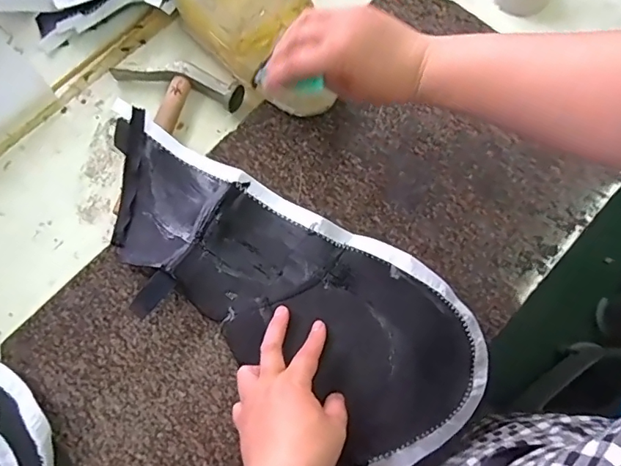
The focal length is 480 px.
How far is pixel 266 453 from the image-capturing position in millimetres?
345

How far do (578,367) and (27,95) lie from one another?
3.897 feet

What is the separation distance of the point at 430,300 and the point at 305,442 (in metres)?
0.18

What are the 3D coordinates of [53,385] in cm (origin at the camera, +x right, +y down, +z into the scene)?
(-24.1, 14.3, 43.9)

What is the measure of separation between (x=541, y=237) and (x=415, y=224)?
0.418 ft

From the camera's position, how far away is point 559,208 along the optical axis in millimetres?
508

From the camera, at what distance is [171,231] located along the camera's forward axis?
0.47 metres

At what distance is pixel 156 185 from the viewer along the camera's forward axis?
495mm

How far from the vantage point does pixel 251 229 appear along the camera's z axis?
48.5cm

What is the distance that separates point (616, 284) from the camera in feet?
4.21

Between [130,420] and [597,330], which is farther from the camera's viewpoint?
[597,330]

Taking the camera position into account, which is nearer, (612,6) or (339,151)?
(339,151)

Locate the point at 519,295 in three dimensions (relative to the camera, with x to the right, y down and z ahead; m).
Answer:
(0.206, 0.062, 0.478)

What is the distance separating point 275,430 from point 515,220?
12.61 inches

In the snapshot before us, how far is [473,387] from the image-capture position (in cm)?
44.6

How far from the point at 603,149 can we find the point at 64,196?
1.627 feet

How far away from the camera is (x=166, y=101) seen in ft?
1.72

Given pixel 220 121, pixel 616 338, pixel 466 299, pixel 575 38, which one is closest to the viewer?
pixel 575 38

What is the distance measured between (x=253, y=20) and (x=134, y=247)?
9.92 inches

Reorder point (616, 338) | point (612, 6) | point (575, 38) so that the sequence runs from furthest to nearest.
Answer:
1. point (616, 338)
2. point (612, 6)
3. point (575, 38)

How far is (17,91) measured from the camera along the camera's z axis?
1.777 ft

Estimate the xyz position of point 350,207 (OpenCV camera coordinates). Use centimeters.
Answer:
(4.2, -2.6, 50.1)

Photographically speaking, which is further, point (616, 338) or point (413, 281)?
point (616, 338)
